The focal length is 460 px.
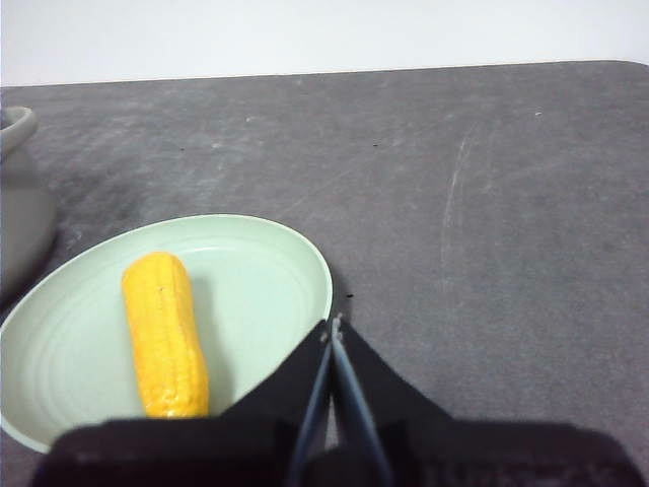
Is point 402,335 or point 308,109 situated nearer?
point 402,335

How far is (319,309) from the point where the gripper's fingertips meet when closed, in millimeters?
144

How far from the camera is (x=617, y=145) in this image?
462 mm

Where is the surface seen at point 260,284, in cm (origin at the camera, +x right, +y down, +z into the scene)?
(-5.1, 3.0, 32.2)

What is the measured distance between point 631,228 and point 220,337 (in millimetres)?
311

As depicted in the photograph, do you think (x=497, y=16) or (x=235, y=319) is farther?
(x=497, y=16)

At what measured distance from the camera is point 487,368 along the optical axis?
255 millimetres

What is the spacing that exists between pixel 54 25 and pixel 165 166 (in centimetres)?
48.4

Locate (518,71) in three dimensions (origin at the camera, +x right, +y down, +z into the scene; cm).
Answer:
(27.7, -25.5, 68.6)

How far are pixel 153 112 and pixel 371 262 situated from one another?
0.47 metres

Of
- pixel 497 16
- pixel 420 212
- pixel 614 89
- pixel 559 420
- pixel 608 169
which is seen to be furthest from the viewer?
pixel 497 16

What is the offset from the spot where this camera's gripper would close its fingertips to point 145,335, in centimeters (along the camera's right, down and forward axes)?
(-10.0, 2.4, 11.1)

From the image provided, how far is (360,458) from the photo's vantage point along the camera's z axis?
77 millimetres

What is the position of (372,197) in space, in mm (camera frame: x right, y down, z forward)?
(37, -41, 417)

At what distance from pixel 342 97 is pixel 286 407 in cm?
61.4

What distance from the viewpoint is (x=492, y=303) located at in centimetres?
29.5

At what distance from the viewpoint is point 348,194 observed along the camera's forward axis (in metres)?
0.42

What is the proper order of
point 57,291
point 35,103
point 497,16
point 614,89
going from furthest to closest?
point 35,103, point 497,16, point 614,89, point 57,291

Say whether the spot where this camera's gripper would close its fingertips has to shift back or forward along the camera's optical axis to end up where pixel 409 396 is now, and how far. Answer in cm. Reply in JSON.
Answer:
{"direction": "back", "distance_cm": 4.7}

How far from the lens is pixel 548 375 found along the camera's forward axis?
24.8cm

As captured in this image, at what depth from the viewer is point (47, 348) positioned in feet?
0.93

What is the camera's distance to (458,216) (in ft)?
1.25

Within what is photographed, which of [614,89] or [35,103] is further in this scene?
[35,103]

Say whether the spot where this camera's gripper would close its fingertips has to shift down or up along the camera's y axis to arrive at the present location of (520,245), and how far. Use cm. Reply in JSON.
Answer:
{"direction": "up", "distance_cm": 2.4}

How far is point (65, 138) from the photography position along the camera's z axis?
60.1cm

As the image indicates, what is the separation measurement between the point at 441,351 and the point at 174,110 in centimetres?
55.3

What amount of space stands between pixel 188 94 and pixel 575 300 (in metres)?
0.63
